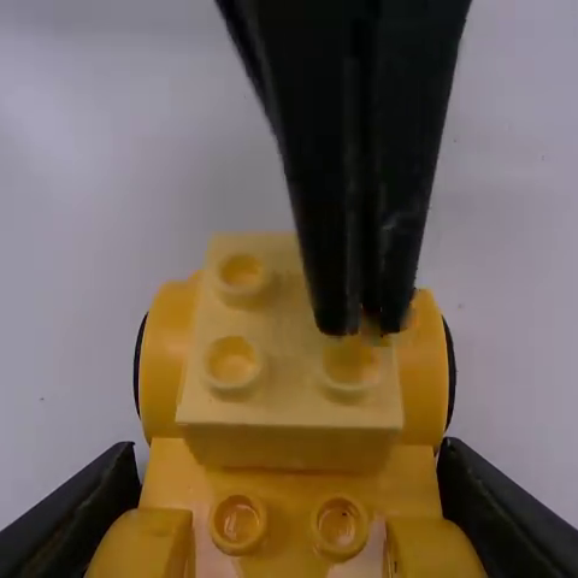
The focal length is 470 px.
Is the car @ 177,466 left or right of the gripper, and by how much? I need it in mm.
20 mm left
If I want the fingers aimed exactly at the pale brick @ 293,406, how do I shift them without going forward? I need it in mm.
0 mm right and 27 mm up
